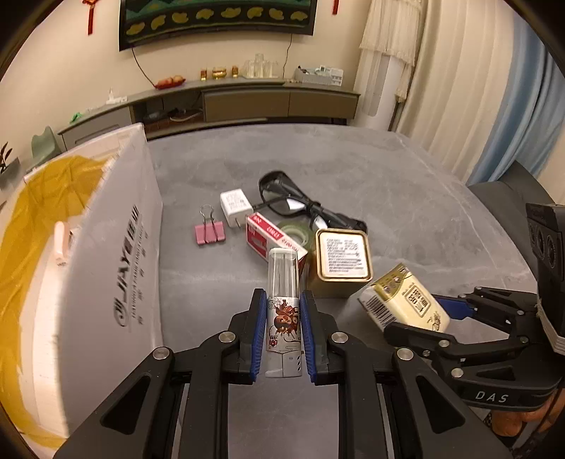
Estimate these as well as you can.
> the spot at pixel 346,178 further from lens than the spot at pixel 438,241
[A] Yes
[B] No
[A] Yes
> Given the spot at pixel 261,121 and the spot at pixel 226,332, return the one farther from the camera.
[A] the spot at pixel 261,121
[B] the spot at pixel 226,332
[A] the spot at pixel 261,121
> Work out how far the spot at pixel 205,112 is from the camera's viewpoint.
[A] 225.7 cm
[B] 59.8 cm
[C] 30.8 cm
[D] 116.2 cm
[D] 116.2 cm
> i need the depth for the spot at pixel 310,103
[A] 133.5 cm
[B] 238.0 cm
[A] 133.5 cm
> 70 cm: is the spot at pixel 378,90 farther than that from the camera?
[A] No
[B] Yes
[B] Yes
